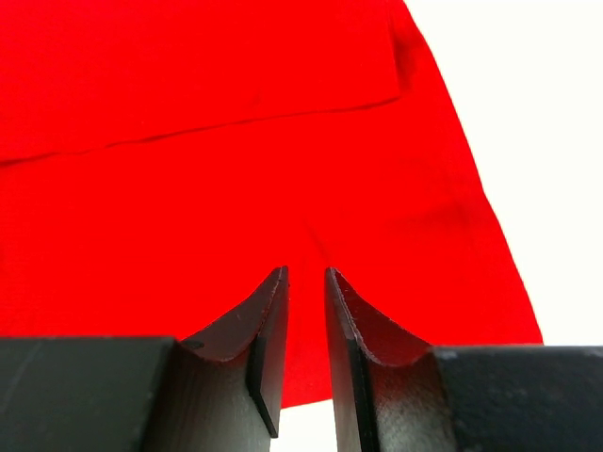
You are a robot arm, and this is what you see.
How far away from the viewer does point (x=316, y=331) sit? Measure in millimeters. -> 249 millimeters
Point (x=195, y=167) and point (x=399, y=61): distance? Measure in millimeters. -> 133 millimeters
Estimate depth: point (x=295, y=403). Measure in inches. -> 10.5 inches
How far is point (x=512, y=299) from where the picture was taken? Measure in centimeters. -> 22.6 centimeters
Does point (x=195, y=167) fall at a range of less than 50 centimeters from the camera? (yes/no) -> yes
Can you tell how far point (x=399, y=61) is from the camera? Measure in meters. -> 0.199 meters
